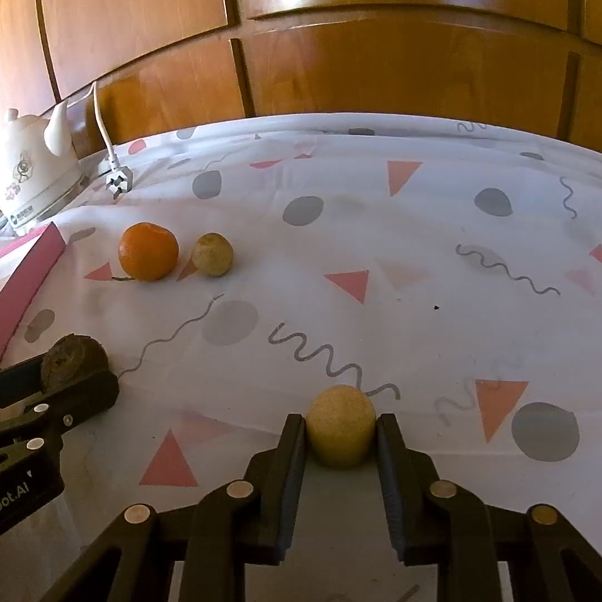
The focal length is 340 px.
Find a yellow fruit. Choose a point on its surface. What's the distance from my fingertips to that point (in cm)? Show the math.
Where the fingertips would meet: at (342, 426), depth ≈ 12.9 cm
Yellow fruit: at (341, 432), depth ≈ 10.8 cm
Forward = object depth - fingertip depth = 10.8 - 12.9 = -2.1 cm
Right of the fingertips ≈ -0.1 cm
Down from the fingertips ≈ -0.4 cm
Straight-line distance = sqrt(forward^2 + right^2 + down^2) = sqrt((-2.1)^2 + (-0.1)^2 + (-0.4)^2) = 2.1 cm
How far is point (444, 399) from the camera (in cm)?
13.1
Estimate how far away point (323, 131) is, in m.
0.34
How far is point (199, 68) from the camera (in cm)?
30.9
